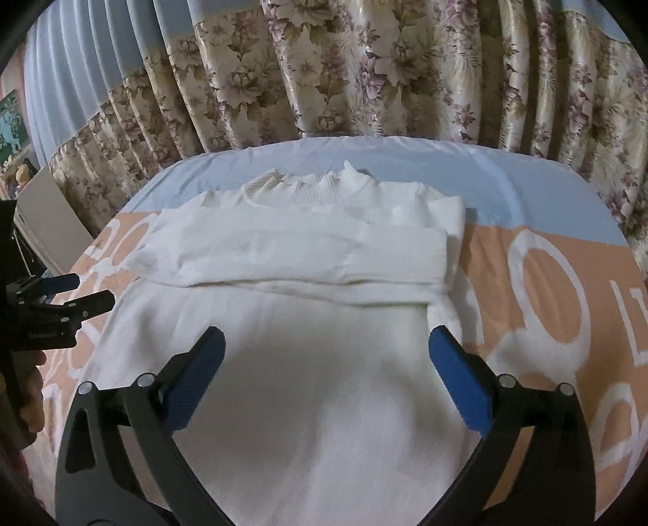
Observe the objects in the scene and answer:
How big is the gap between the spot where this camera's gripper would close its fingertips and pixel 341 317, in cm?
6.3

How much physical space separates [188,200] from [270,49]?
0.528 metres

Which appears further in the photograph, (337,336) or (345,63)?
(345,63)

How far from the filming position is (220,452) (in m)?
0.124

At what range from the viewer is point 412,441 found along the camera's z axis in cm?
11.6

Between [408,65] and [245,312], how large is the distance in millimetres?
639

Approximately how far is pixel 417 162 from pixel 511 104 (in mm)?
349

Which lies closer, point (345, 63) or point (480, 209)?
point (480, 209)

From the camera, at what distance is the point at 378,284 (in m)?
0.195

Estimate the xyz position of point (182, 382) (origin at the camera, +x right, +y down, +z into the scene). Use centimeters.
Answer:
(-4.8, 4.2, 6.7)

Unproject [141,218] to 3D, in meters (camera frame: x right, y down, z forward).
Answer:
(-0.374, -0.083, 0.407)

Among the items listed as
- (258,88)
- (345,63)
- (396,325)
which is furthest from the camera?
(258,88)

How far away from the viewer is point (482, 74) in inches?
14.62

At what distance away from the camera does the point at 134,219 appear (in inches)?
16.30

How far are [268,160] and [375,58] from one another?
12.88 inches

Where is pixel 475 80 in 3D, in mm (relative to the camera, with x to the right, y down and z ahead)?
(327, -389, 364)

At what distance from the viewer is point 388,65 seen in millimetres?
415

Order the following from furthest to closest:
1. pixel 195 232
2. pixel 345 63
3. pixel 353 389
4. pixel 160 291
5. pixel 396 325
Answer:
pixel 345 63, pixel 195 232, pixel 160 291, pixel 396 325, pixel 353 389

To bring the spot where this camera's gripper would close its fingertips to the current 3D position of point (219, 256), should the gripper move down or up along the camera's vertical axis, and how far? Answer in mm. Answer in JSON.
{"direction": "up", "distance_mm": 39}

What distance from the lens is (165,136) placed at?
765mm

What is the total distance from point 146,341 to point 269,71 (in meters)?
0.754

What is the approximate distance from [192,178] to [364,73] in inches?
17.65

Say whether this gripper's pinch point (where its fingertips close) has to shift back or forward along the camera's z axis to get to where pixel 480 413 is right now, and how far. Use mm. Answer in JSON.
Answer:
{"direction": "back", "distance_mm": 72}

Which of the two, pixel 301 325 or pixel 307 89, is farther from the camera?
pixel 307 89

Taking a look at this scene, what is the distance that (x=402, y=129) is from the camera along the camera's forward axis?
0.552 metres

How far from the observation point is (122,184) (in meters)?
1.107

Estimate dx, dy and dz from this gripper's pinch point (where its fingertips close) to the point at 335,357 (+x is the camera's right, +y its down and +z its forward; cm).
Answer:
(0.6, 3.4, 3.8)
